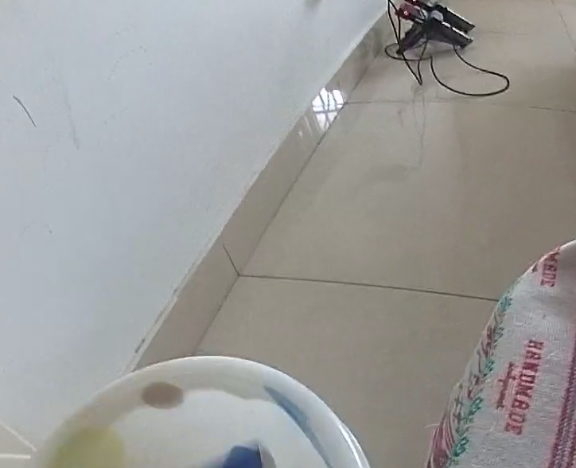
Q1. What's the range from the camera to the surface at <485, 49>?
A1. About 118.9 cm

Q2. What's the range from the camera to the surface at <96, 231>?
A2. About 48.7 cm

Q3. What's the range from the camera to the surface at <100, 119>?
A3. About 49.0 cm

